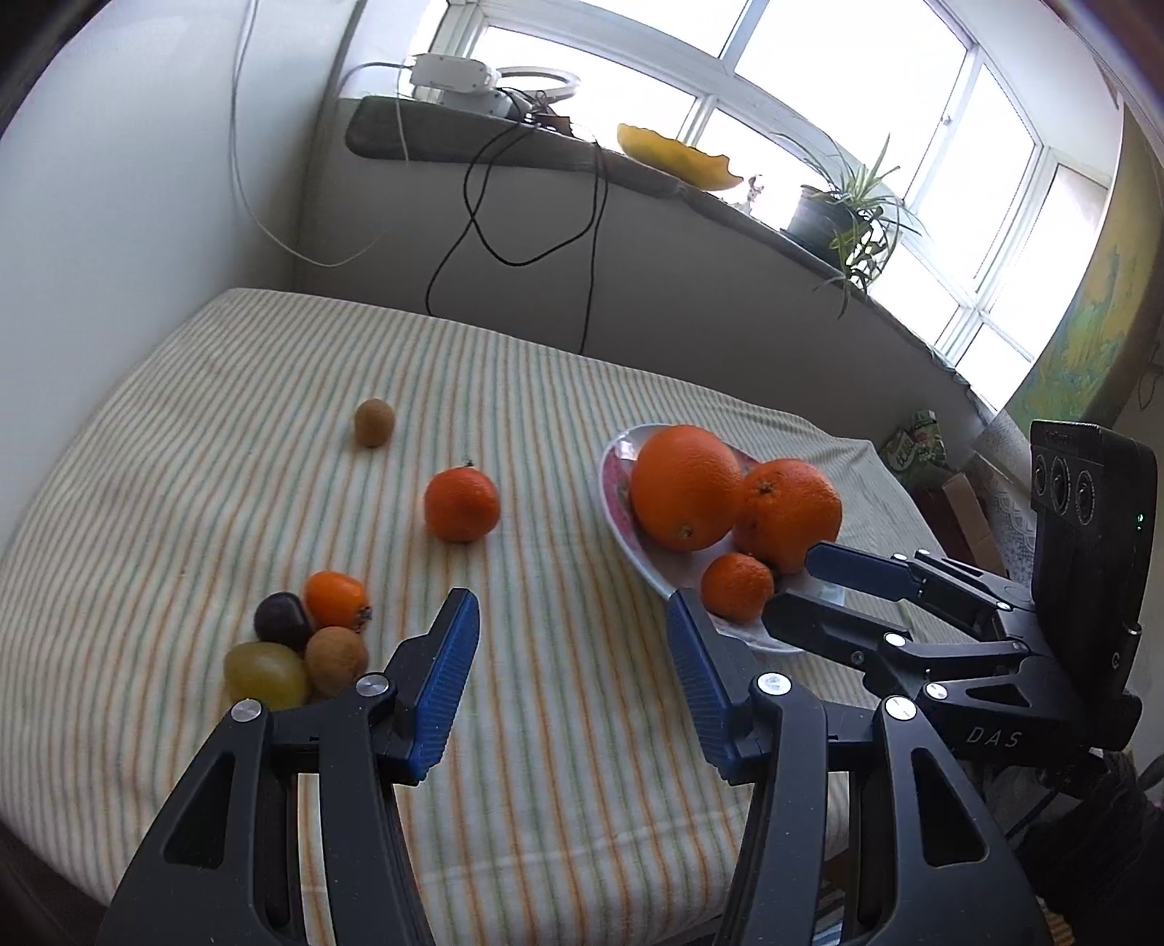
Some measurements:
Straight-line distance, the striped table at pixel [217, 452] to the brown kiwi at pixel [375, 422]?
A: 2.2 inches
B: 3.7 inches
C: 6.4 inches

B

How do the brown kiwi and the plant compare, which is closer to the camera?
A: the plant
B: the brown kiwi

B

Say how far the yellow dish at pixel [680, 156] is from the mandarin at pixel [461, 505].
A: 10.4 inches
B: 21.2 inches

B

would the mandarin be more than 2.5 inches across
A: Yes
B: No

B

Between the yellow dish and the mandarin, which is nearer the lens?
A: the mandarin
B: the yellow dish

A

